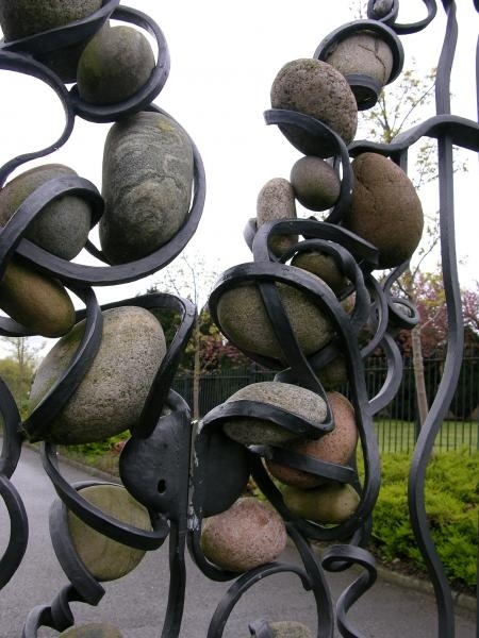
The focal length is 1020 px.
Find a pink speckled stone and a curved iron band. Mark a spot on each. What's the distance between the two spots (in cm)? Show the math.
Pink speckled stone: pixel (323, 446), depth ≈ 153.3 cm
Curved iron band: pixel (352, 373), depth ≈ 157.6 cm
Offset in the image plane ≈ 11.8 cm
Depth offset = 157.6 − 153.3 = 4.3 cm
Total distance = √(offset in the image plane² + depth offset²) = √(11.8² + 4.3²) = 12.6 cm
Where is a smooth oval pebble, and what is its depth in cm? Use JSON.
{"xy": [144, 185], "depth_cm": 141.4}
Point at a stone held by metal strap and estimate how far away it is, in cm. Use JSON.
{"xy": [315, 102], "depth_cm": 162.6}
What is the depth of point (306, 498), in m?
1.58
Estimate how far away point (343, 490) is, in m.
1.57
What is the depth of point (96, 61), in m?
1.42
